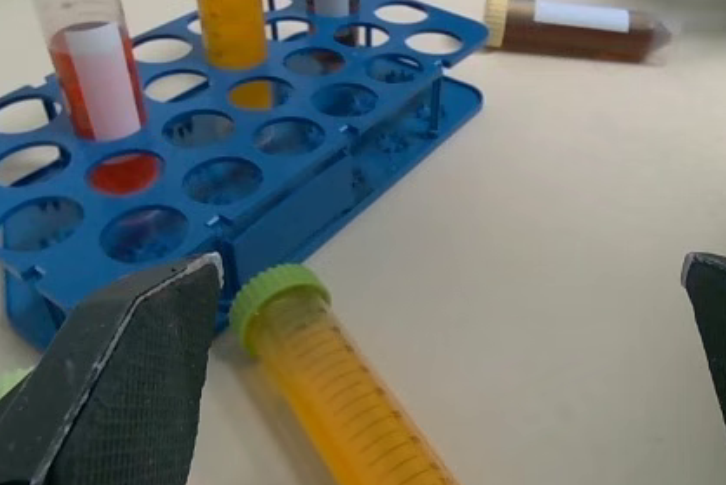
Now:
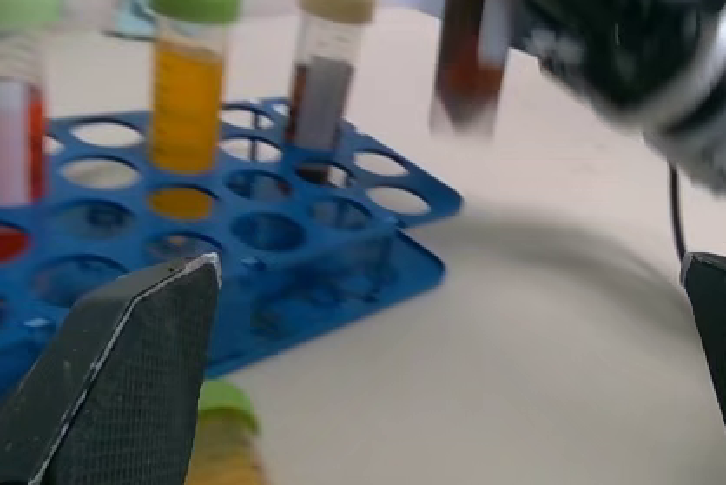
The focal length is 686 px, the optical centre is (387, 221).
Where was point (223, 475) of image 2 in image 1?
[314, 341]
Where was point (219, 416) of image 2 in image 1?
[295, 293]
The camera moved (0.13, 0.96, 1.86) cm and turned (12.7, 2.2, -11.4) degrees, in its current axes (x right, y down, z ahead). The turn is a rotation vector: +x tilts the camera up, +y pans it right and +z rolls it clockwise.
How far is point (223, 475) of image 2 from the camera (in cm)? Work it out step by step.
In image 1: (314, 341)
Lens distortion: small
Corrected for the turn = (314, 341) rotated by (-12.7, -2.2, 11.4) degrees = (242, 486)
Disparity in x = 242 - 223 = 19 px
Pixels from centre = 242 - 387 = -145 px
Depth = (focal length × move right - pixels from centre × move ahead) / disparity = (686 × 0.13 - (-145) × 1.86) / 19 = (89.18 - (-269.7)) / 19 = 358.88 / 19 = 18.9 cm
